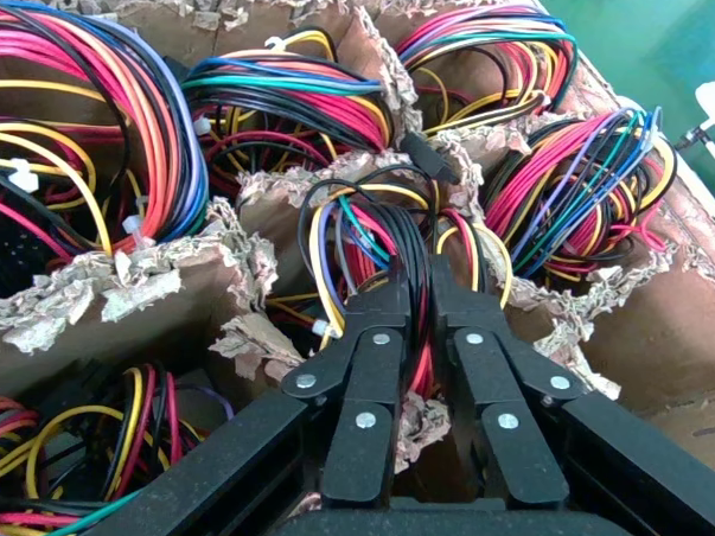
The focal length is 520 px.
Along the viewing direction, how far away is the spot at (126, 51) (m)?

About 0.153 meters

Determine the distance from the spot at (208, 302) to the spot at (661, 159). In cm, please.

About 21.3 centimeters

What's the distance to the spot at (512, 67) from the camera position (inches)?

About 10.7 inches

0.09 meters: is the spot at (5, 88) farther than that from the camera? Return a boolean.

True

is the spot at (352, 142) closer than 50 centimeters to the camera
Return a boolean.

True

